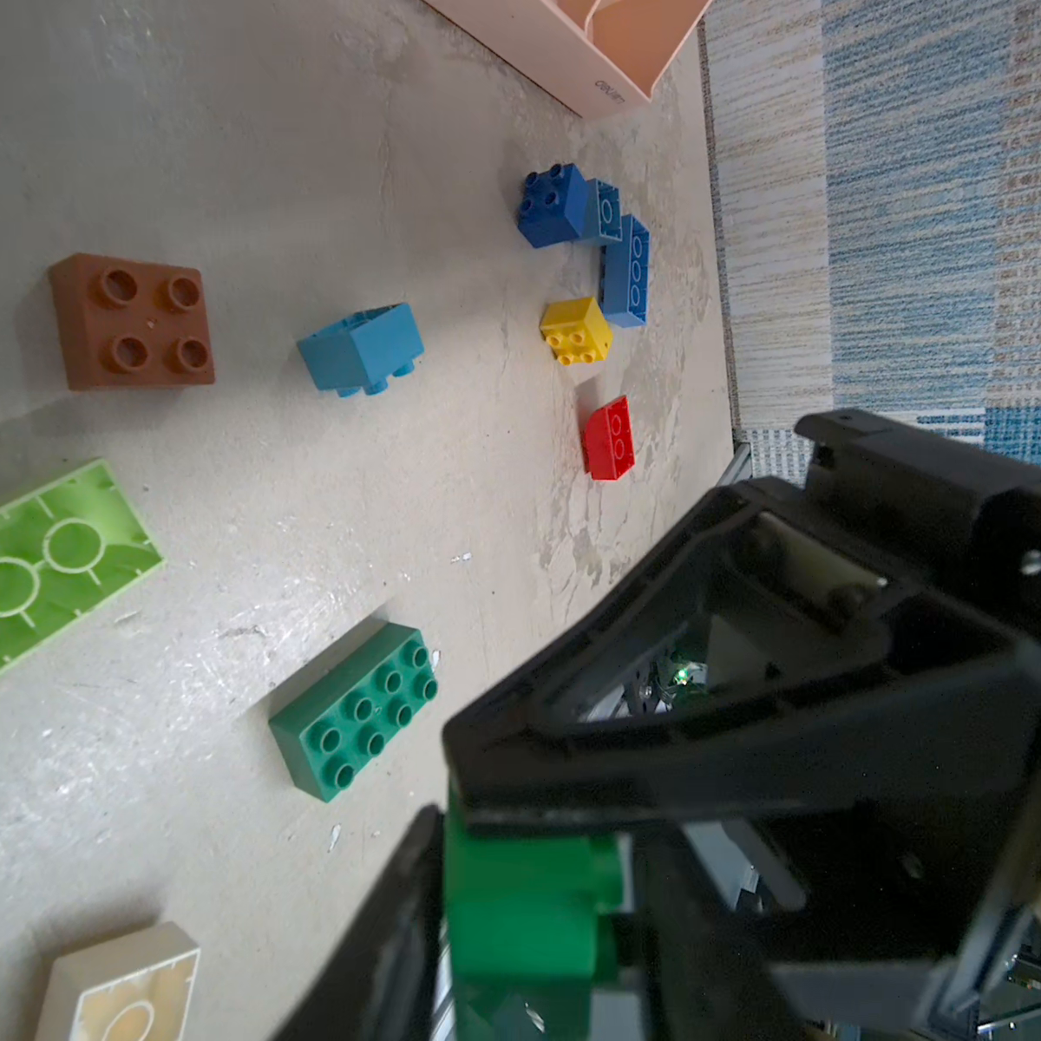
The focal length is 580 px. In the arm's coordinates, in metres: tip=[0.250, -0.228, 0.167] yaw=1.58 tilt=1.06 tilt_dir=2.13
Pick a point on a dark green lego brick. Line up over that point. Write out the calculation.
Dark green lego brick: at (527, 900)
Spot straight below the gripper: (149, 687)
Gap right in the image: about -0.015 m (measured in the arm's xy plane; from this camera angle, the point appears right of the landing spot)
Gap up in the image: about 0.001 m
Image right, in the arm's axes = (cos(yaw), sin(yaw)) = (cos(1.58), sin(1.58)) = (-0.009, 1.000)
Image up, in the arm's axes = (-sin(yaw), cos(yaw)) = (-1.000, -0.009)
Move = gap right * image right + gap up * image up = -0.015 * (-0.009, 1.000) + 0.001 * (-1.000, -0.009) = (-0.001, -0.015) m
Target = tip + move = (0.250, -0.228) + (-0.001, -0.015) = (0.249, -0.243) m
Distance to move = sqrt((-0.001)^2 + (-0.015)^2) = 0.015 m
Lined up before the move (within 0.02 m)? 0.015 < 0.02, so yes
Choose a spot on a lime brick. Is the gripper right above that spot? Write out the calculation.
Lime brick: at (15, 570)
Spot straight below the gripper: (149, 687)
Gap right in the image: about -0.035 m
Gap up in the image: about 0.037 m
Image right, in the arm's axes = (cos(yaw), sin(yaw)) = (cos(1.58), sin(1.58)) = (-0.009, 1.000)
Image up, in the arm's axes = (-sin(yaw), cos(yaw)) = (-1.000, -0.009)
Move = gap right * image right + gap up * image up = -0.035 * (-0.009, 1.000) + 0.037 * (-1.000, -0.009) = (-0.037, -0.035) m
Target = tip + move = (0.250, -0.228) + (-0.037, -0.035) = (0.213, -0.263) m
Distance to move = sqrt((-0.037)^2 + (-0.035)^2) = 0.051 m
Lined up (within 0.02 m)? 0.051 >= 0.02, so no
